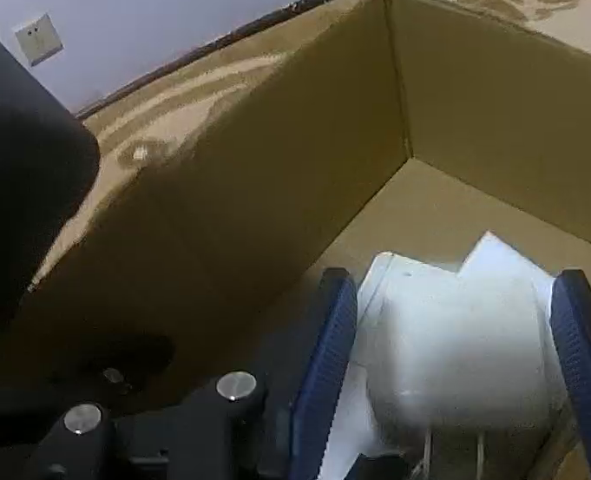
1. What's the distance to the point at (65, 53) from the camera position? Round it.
1.06 metres.
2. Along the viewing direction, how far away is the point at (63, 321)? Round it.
0.17 metres.
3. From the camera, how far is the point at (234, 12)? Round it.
1.15 metres.
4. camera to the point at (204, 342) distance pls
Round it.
0.23 metres.
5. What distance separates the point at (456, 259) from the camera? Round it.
0.24 metres.
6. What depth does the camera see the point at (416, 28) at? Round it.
0.21 metres.
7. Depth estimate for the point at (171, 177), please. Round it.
0.18 metres.
